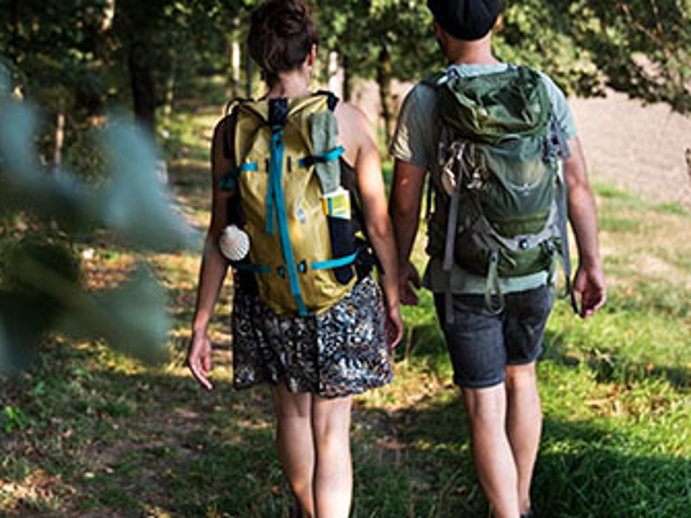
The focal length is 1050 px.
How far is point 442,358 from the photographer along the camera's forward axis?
5.97 metres

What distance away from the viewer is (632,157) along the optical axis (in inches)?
1055

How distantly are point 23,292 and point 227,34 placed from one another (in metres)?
12.9

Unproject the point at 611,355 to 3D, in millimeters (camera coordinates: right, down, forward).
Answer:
(1462, 532, 5714)

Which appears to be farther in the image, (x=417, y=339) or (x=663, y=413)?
(x=417, y=339)

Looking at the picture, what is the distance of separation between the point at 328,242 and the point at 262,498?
4.67ft

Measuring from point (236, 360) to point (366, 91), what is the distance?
2548cm

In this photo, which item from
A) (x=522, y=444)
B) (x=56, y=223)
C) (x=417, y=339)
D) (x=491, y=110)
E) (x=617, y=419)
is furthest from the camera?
(x=417, y=339)

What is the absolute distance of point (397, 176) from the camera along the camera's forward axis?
325 cm

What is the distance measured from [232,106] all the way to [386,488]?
5.78 ft

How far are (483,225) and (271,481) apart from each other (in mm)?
1687

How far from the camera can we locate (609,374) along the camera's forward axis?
17.7ft

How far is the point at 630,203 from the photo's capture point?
18546 mm

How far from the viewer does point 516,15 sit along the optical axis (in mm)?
11481

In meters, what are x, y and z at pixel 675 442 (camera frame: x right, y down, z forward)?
(1.37, 0.76, 4.32)

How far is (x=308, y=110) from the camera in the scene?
2887mm

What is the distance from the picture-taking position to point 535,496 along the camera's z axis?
3.95 metres

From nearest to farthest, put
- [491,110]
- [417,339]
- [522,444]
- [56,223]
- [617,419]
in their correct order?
1. [56,223]
2. [491,110]
3. [522,444]
4. [617,419]
5. [417,339]

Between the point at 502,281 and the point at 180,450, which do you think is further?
the point at 180,450

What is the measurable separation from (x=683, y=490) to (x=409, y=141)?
1.69m

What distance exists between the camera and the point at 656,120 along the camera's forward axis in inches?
1229

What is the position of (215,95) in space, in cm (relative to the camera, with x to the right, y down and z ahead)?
(-336, -422, 2715)

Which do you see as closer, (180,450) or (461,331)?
(461,331)
